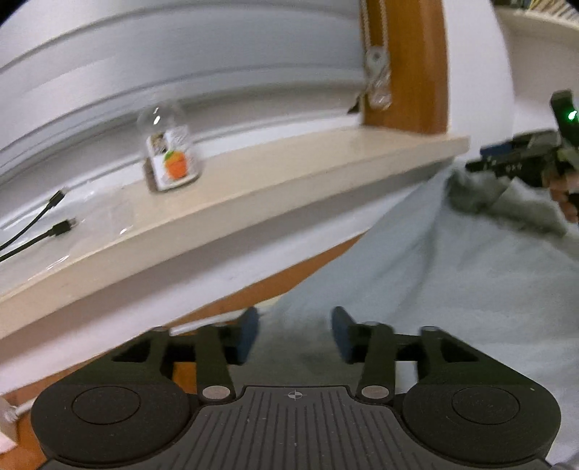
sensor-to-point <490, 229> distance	29.2 centimetres
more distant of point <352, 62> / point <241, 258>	Point <352, 62>
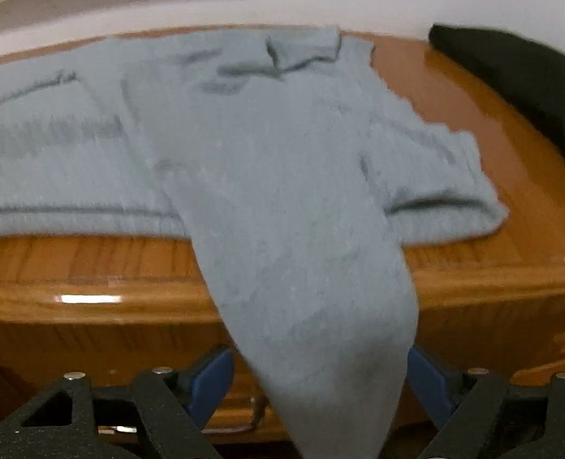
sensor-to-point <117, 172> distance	20.9 centimetres
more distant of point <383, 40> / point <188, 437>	Point <383, 40>
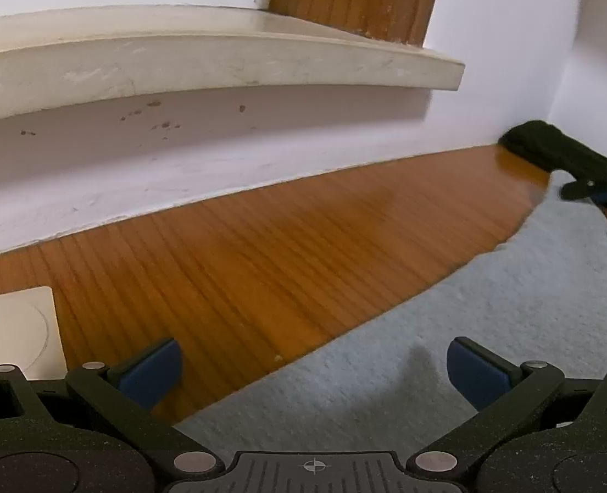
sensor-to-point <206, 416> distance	13.6 centimetres
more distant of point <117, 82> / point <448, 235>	Point <448, 235>
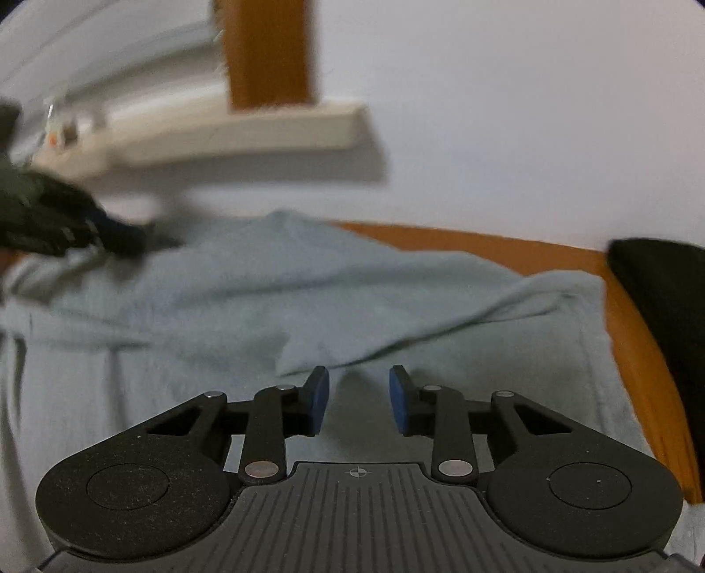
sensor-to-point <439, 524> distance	4.4 centimetres
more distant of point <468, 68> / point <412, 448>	Point <468, 68>
